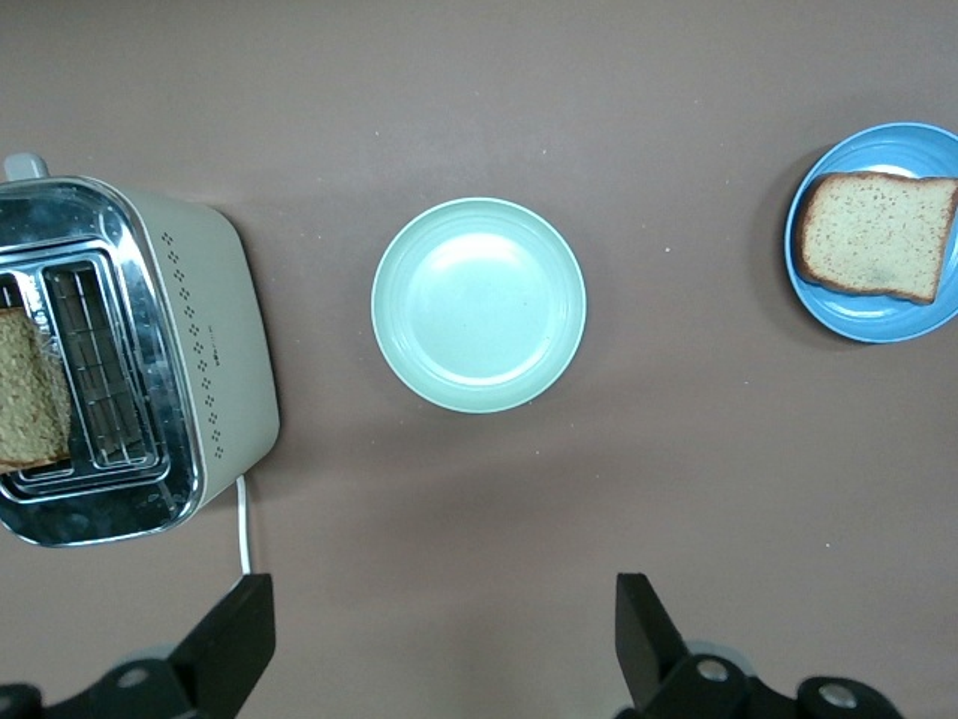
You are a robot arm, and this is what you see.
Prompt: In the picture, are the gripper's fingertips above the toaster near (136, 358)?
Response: No.

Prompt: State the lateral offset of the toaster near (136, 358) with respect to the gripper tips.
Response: About 22.1 cm to the left.

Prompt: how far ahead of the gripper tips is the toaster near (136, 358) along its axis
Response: Still 22.3 cm.

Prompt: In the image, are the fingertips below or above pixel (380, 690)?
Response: The fingertips appear above pixel (380, 690) in the image.

